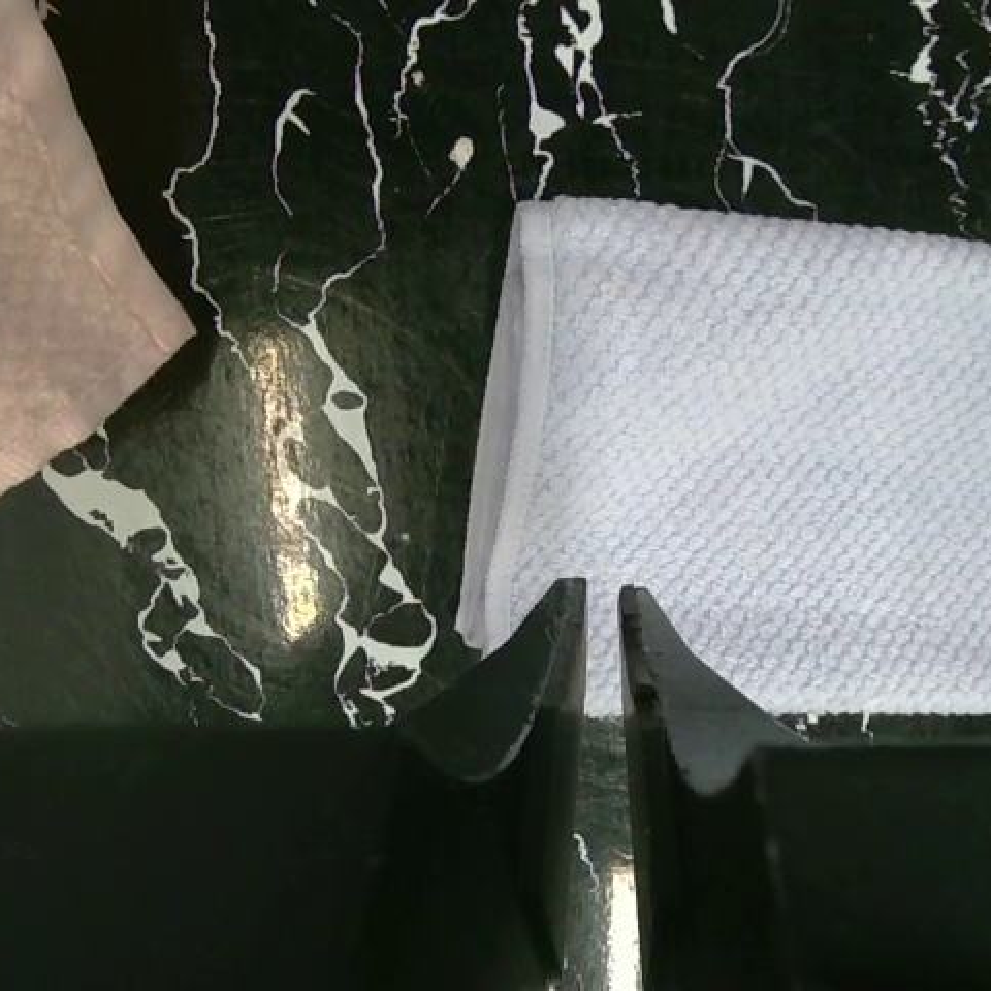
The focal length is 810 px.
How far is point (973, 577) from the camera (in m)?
0.22
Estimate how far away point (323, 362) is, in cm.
19.6
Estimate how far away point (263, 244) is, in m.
0.19
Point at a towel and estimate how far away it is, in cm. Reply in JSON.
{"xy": [913, 473], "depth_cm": 21.1}
